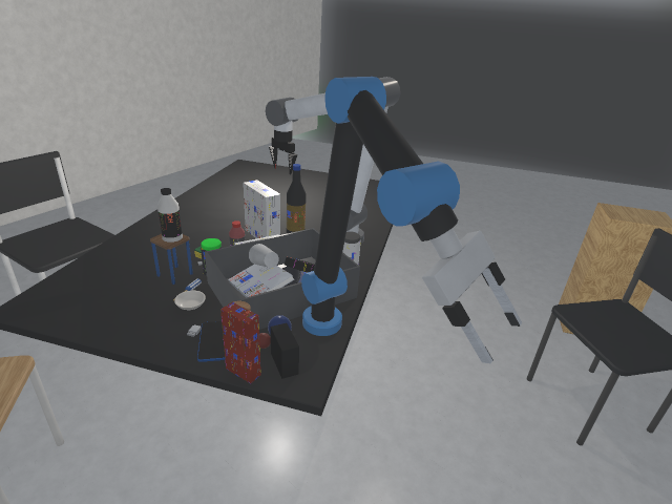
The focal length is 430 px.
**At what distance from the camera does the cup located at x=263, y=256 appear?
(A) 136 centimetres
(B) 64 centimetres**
A

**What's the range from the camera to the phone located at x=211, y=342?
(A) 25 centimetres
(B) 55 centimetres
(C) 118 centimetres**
C

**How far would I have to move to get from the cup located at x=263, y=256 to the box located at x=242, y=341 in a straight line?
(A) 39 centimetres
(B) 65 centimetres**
A

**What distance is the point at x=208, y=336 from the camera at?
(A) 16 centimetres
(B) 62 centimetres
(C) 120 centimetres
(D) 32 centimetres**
C

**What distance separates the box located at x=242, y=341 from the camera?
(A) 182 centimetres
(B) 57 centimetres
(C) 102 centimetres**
C

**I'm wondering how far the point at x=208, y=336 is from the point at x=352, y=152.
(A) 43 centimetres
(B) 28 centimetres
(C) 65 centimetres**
C

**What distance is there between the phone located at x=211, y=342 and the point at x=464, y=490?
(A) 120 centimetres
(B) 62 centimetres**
A

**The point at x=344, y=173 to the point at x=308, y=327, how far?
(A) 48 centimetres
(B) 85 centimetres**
A

